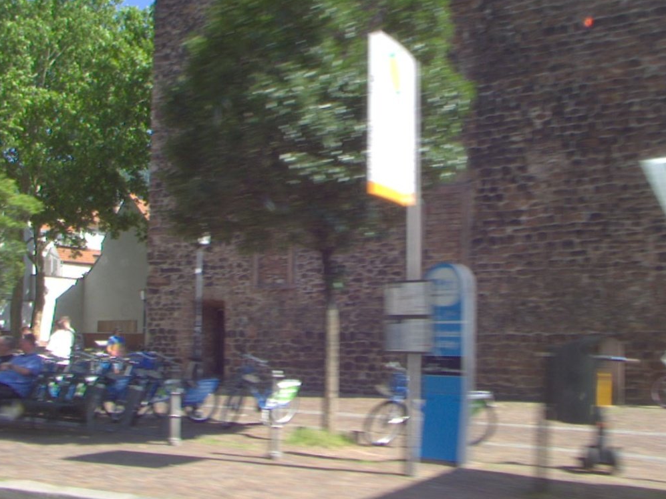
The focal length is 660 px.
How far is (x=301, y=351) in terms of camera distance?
17.7 m

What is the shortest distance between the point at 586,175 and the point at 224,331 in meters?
11.8

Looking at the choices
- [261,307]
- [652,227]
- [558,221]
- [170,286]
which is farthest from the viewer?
[170,286]

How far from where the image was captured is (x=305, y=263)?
59.0ft

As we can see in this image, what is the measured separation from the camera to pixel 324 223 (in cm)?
807

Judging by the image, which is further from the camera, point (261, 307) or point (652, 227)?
point (261, 307)

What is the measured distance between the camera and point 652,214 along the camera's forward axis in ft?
47.1

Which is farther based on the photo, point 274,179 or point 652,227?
point 652,227

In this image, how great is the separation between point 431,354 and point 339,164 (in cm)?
254

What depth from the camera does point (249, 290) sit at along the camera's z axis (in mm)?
18753

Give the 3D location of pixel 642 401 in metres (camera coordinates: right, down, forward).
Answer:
(6.69, 3.16, 13.84)

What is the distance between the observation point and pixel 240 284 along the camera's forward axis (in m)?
18.9

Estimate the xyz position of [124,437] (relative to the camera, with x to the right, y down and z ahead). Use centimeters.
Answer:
(-267, 232, 824)

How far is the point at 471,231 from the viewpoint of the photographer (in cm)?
1608

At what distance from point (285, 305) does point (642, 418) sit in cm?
956

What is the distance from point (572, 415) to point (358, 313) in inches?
475

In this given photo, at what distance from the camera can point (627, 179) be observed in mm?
14655

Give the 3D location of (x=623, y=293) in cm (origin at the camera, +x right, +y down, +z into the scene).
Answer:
(640, 94, 1434)

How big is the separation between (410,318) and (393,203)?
1038 millimetres

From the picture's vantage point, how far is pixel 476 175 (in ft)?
53.2

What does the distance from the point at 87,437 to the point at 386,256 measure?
10.1m

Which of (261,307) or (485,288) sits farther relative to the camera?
(261,307)

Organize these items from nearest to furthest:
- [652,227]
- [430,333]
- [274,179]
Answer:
1. [430,333]
2. [274,179]
3. [652,227]
